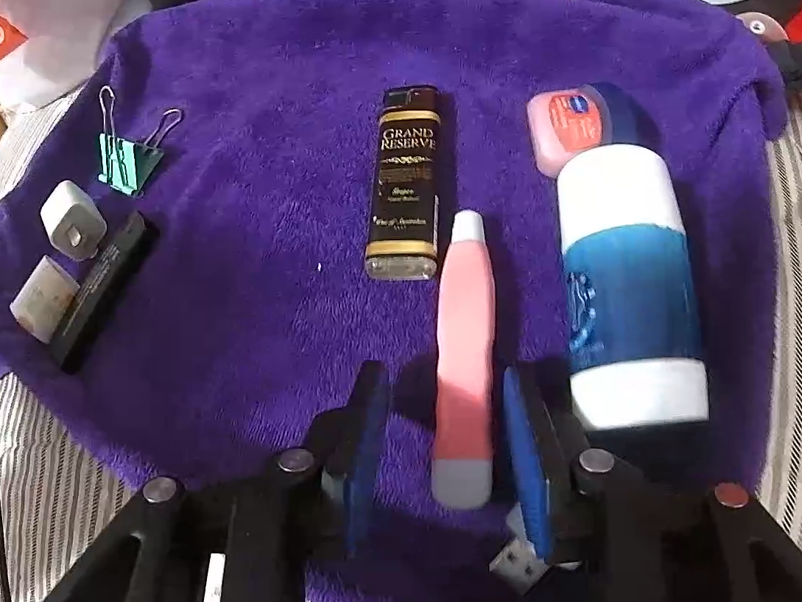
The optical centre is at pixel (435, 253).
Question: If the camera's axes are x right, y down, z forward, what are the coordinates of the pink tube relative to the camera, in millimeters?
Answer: (5, 25, 123)

